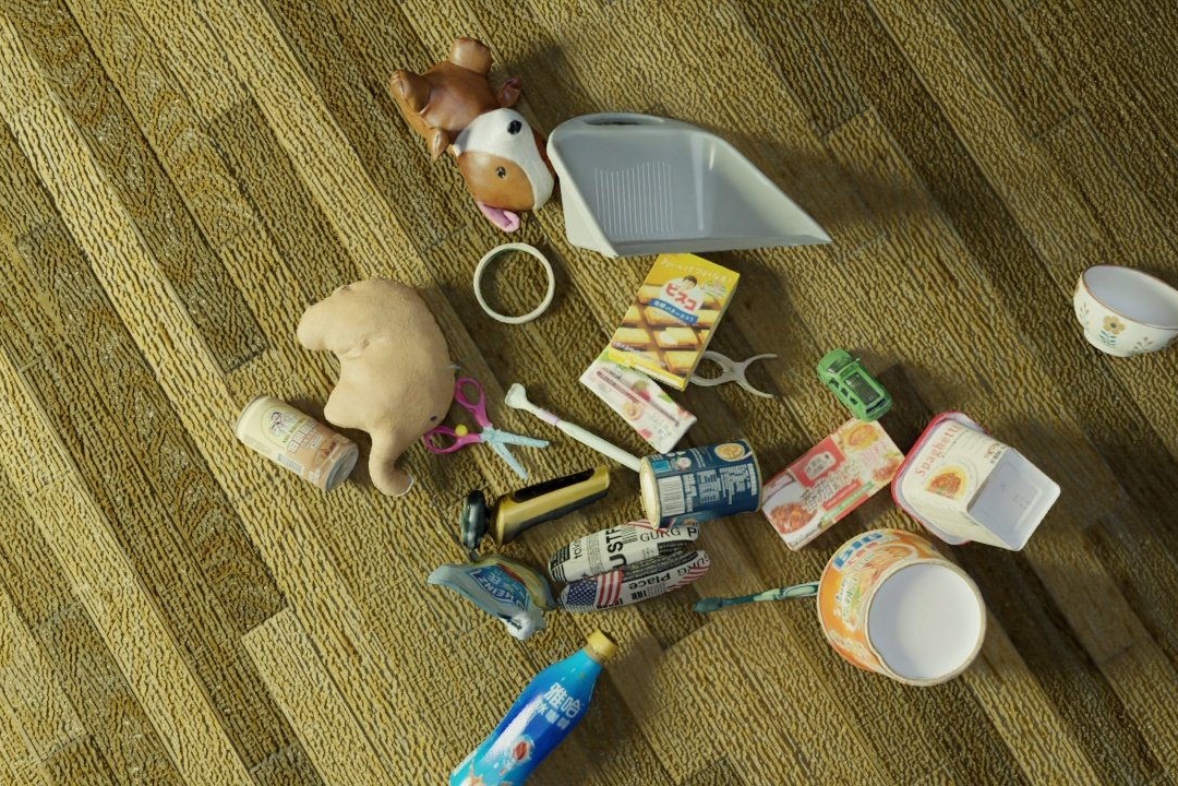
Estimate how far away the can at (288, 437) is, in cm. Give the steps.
Edge pixels: (242, 410), (351, 472)
Physical size ≈ 13.1 cm
Size in pixels = √((351 − 242)² + (472 − 410)²) = 125 px
Focal length ≈ 1000 px
Depth = focal length × physical size / size in pixels = 1000 × 13.1 / 125 = 104.8 cm
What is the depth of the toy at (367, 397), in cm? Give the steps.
Edge pixels: (338, 288), (408, 490)
Physical size ≈ 22.2 cm
Size in pixels = √((408 − 338)² + (490 − 288)²) = 214 px
Depth = focal length × physical size / size in pixels = 1000 × 22.2 / 214 = 103.7 cm
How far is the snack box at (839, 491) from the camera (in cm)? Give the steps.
Edge pixels: (771, 525), (889, 436)
Physical size ≈ 15.5 cm
Size in pixels = √((889 − 771)² + (525 − 436)²) = 148 px
Depth = focal length × physical size / size in pixels = 1000 × 15.5 / 148 = 104.7 cm
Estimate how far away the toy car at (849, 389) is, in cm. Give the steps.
Edge pixels: (825, 354), (882, 416)
Physical size ≈ 8.7 cm
Size in pixels = √((882 − 825)² + (416 − 354)²) = 84 px
Depth = focal length × physical size / size in pixels = 1000 × 8.7 / 84 = 103.6 cm
